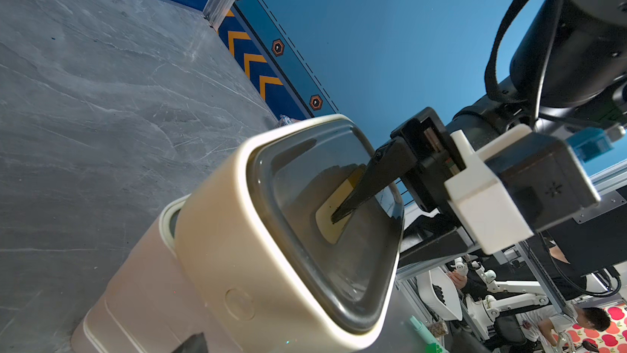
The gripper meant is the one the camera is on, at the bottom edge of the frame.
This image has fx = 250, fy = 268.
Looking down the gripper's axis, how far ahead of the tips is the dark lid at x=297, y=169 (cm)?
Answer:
The fingertips would come level with the dark lid at x=297, y=169 after a forward move of 7.3 centimeters.
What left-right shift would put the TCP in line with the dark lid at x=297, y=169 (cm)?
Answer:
Centering the tool tip on the dark lid at x=297, y=169 calls for a sideways translation of 1.9 centimeters to the left.
